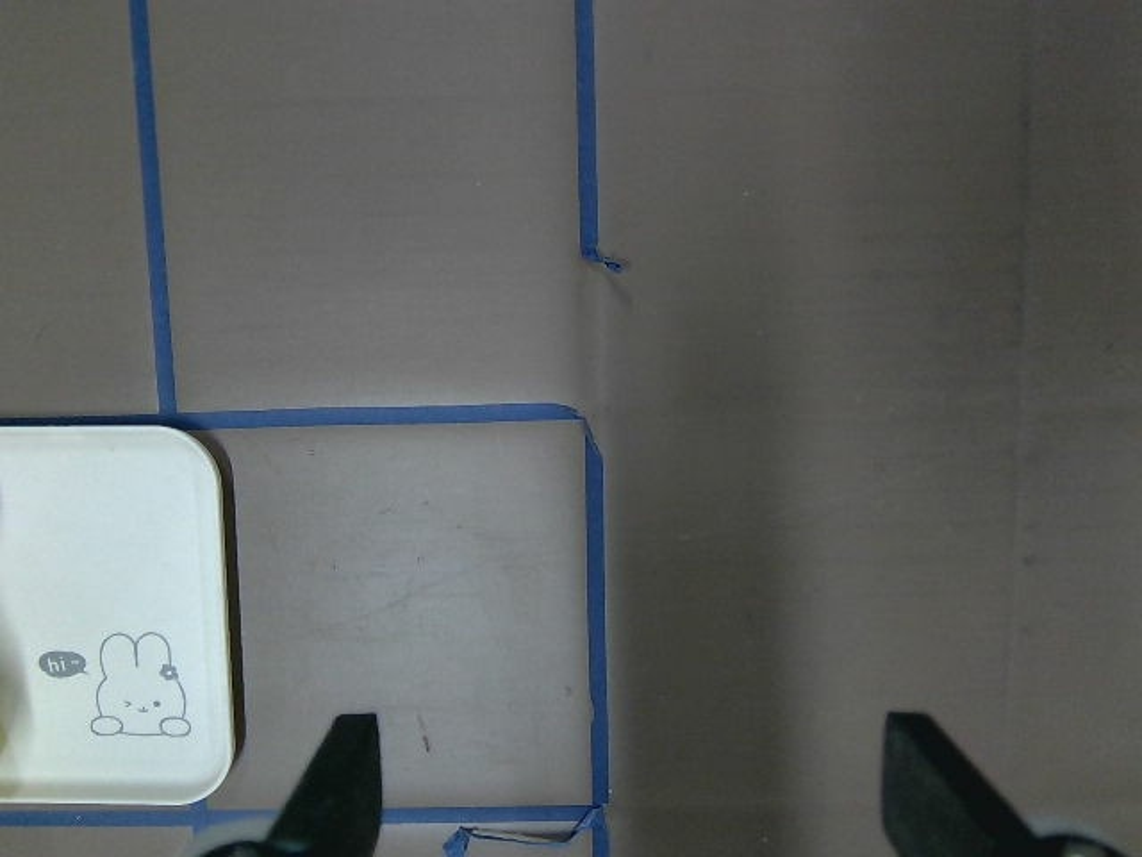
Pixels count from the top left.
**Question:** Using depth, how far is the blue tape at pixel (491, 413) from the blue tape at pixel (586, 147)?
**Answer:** roughly 15.4 cm

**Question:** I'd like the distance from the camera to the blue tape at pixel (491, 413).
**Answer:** roughly 46.6 cm

